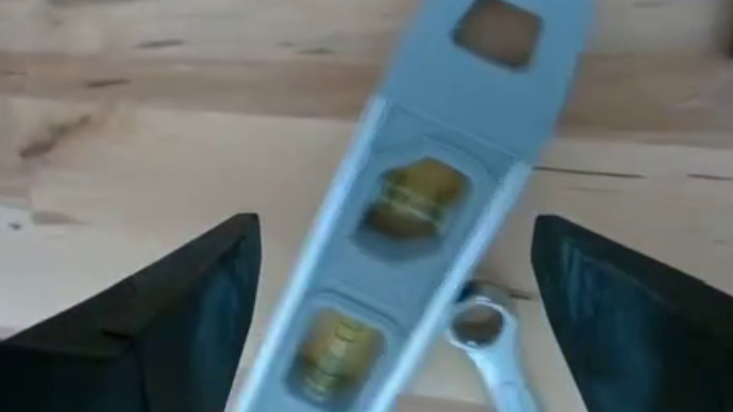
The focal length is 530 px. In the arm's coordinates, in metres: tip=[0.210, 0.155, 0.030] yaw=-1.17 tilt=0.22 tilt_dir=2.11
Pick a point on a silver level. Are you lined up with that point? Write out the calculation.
Silver level: at (396, 228)
Where the gripper would land: (408, 184)
Offset right in the image ≈ -0.002 m
Offset up in the image ≈ -0.012 m
Image right, in the arm's axes = (cos(yaw), sin(yaw)) = (cos(-1.17), sin(-1.17)) = (0.390, -0.921)
Image up, in the arm's axes = (-sin(yaw), cos(yaw)) = (0.921, 0.390)
Move = offset right × image right + offset up × image up = -0.002 × (0.390, -0.921) + (-0.012) × (0.921, 0.390) = (-0.012, -0.003) m
New position = tip + move = (0.210, 0.155) + (-0.012, -0.003) = (0.198, 0.152) m
Distance to move = √((-0.012)² + (-0.003)²) = 0.012 m
Lined up (within 0.02 m)? 0.012 < 0.02, so yes
